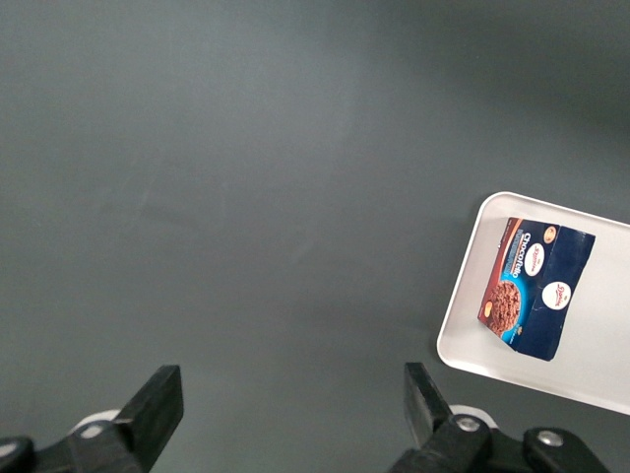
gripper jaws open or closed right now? open, jaws apart
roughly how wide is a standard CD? A standard CD is about 12 cm across.
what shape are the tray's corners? The visible corners are rounded.
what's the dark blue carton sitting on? The dark blue carton is on the pale tray.
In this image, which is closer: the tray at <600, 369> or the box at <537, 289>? the box
